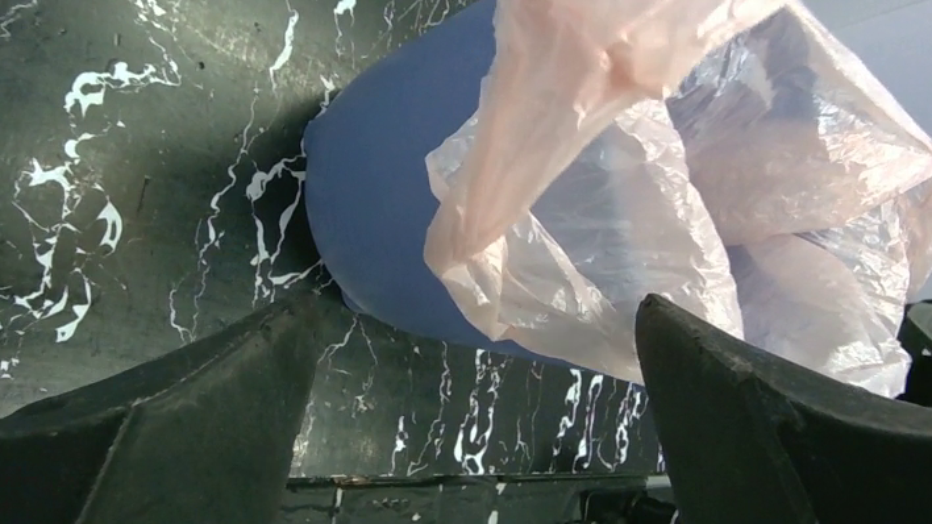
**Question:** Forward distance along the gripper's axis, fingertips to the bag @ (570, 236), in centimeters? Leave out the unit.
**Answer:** 2.6

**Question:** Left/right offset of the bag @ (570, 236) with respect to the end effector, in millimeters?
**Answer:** right 28

